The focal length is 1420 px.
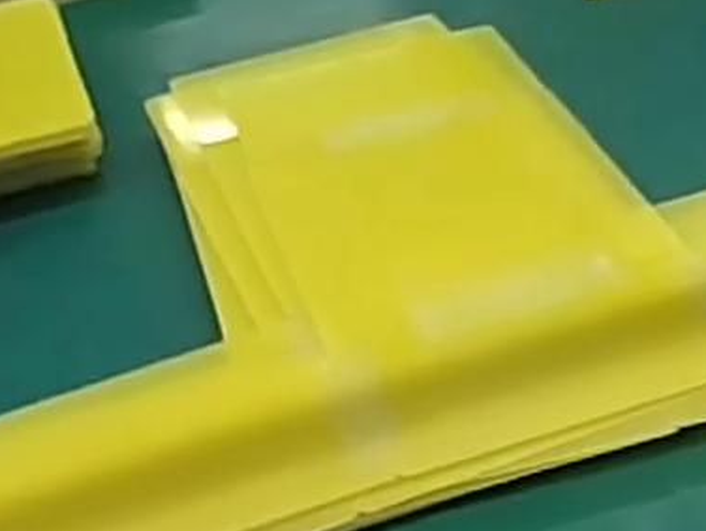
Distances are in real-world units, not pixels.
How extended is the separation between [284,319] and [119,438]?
0.246 ft

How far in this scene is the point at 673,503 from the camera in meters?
0.46

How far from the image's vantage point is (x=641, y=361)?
48.7 centimetres

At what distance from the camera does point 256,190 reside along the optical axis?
1.924 ft

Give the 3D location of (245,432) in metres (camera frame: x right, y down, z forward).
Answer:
(-0.036, 0.056, 0.485)

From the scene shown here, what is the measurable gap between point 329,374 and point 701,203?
166 mm

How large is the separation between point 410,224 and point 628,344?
4.18 inches

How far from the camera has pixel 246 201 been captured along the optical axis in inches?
22.95

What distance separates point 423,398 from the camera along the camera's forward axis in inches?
19.21

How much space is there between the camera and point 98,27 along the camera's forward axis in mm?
789

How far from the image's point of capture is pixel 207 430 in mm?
487

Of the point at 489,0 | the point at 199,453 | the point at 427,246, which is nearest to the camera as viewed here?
the point at 199,453

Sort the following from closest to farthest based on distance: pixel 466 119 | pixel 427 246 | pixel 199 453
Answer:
pixel 199 453
pixel 427 246
pixel 466 119

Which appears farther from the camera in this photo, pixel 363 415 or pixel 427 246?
pixel 427 246

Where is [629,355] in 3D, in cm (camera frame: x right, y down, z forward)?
(9.6, 3.1, 49.0)

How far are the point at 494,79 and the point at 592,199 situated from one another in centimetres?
10.0

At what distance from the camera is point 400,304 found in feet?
1.71

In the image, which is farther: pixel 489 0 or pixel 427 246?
pixel 489 0

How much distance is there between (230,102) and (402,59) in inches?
3.24

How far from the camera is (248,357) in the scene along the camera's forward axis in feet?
1.67

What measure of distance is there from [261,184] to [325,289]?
0.248ft

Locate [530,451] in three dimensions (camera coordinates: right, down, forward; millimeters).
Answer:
(59, 61, 470)

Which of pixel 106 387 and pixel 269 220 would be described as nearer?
pixel 106 387
